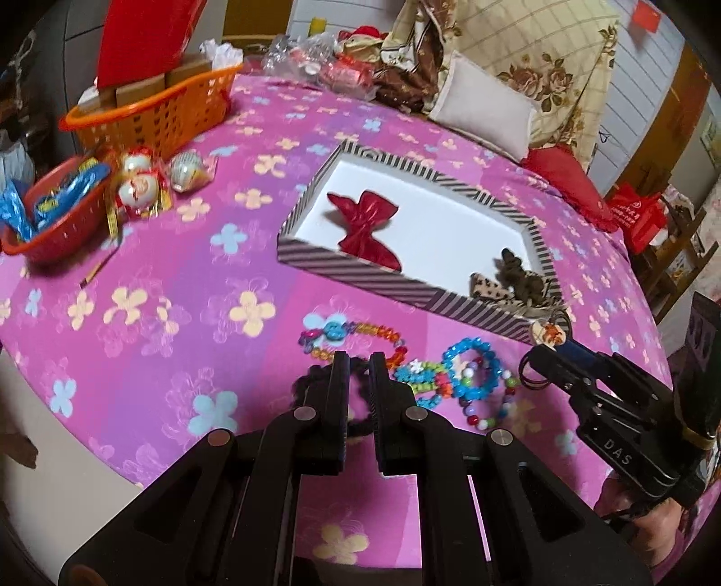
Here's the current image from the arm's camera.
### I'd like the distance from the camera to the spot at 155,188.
23.8 cm

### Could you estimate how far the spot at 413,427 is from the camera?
7.3 cm

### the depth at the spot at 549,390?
24.5 cm

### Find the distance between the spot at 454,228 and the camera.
35.5 cm

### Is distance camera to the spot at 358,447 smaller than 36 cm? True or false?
True

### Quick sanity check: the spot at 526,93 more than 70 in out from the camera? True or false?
False

